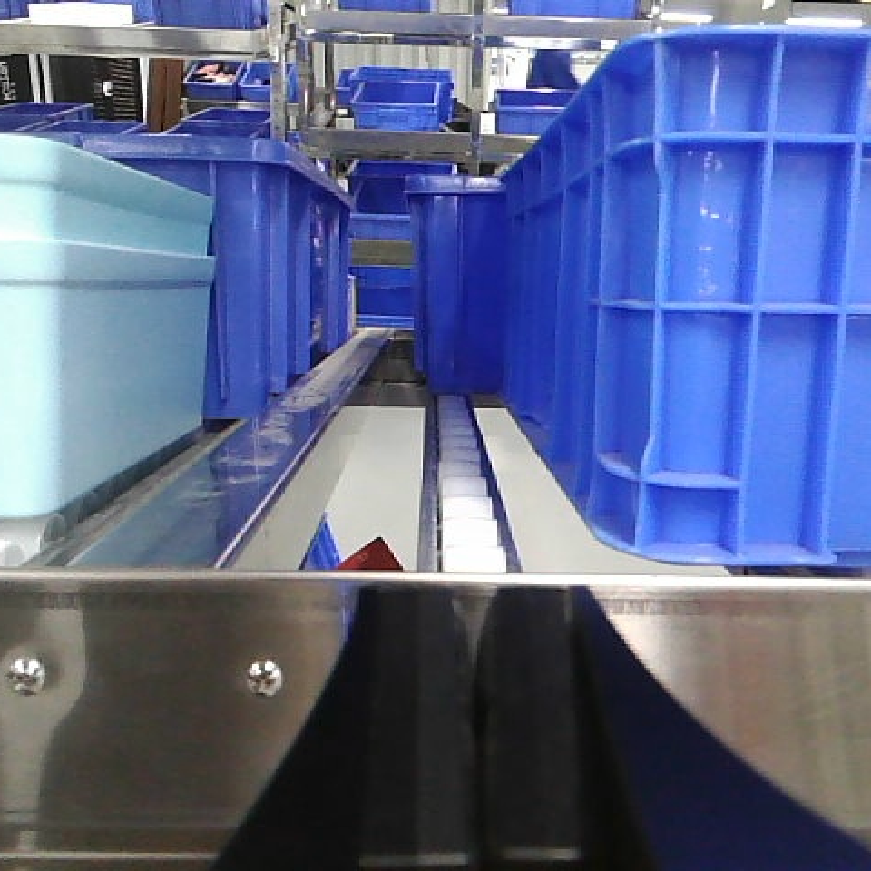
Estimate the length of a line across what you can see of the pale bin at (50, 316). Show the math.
True span ~ 12.3 cm
Edges: (50, 142), (50, 512)
Span in the image = 512 - 142 = 370 px
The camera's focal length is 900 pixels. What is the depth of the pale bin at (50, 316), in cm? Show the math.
Depth = focal length * true span / span in the image = 900 * 12.3 / 370 = 29.9 cm
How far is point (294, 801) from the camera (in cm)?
7.2
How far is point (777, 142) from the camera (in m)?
0.266
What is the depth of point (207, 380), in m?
0.530
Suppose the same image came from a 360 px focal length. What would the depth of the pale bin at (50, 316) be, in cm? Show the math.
Depth = focal length * true span / span in the image = 360 * 12.3 / 370 = 12.0 cm
